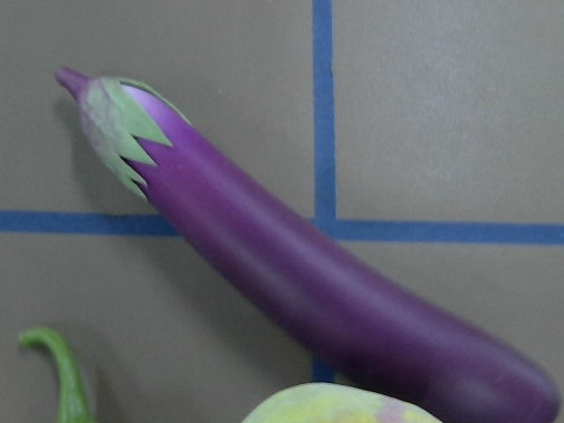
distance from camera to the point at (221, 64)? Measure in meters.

0.256 meters

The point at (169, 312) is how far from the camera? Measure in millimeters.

220 millimeters

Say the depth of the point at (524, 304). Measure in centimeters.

21.8 centimeters

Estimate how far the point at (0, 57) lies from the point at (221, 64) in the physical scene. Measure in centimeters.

10.9 centimeters

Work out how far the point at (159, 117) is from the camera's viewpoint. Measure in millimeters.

209 millimeters

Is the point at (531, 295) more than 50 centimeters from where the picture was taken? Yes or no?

no

